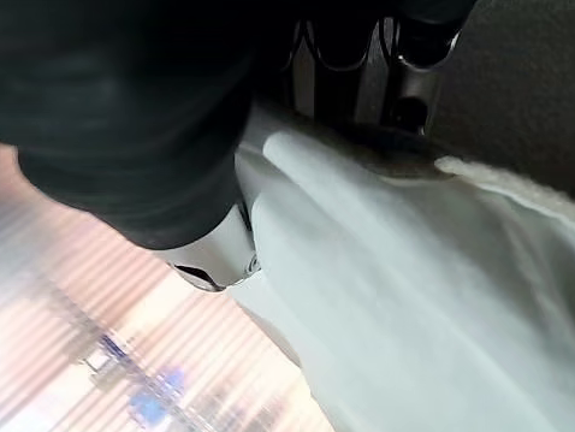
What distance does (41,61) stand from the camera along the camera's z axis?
0.336ft

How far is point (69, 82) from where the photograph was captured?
0.107 meters

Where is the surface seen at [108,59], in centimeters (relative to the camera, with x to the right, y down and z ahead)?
(-4.8, -4.2, 10.5)

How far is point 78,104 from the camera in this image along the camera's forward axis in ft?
0.367

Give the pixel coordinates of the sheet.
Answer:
(457, 329)

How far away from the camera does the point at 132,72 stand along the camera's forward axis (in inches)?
4.30

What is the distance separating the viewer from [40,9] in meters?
0.092

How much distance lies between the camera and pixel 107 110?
4.45 inches

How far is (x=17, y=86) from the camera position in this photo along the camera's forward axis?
0.108 meters

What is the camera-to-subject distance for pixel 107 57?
10.4 cm
